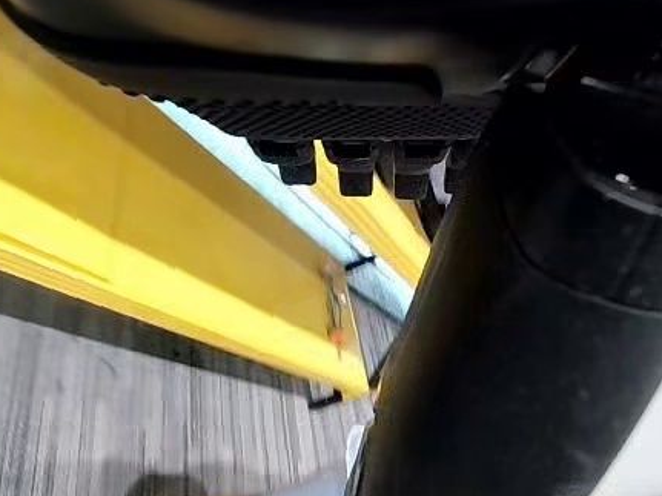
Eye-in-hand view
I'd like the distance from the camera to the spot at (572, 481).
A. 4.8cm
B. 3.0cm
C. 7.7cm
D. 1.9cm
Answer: C
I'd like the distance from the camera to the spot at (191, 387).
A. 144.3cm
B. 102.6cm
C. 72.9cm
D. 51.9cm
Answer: B
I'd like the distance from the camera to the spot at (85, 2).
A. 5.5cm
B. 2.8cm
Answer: A
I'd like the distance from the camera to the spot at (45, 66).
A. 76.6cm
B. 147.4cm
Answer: A
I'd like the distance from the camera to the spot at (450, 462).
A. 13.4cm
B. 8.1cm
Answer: B
